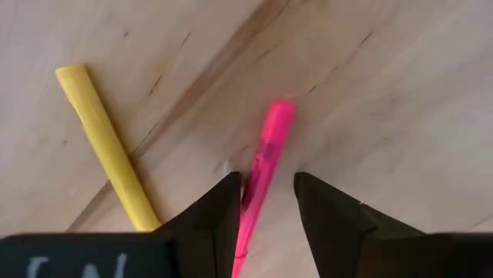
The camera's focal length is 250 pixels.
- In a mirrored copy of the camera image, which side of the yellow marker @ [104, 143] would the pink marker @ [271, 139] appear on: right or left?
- left
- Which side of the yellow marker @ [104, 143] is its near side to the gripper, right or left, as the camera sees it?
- right
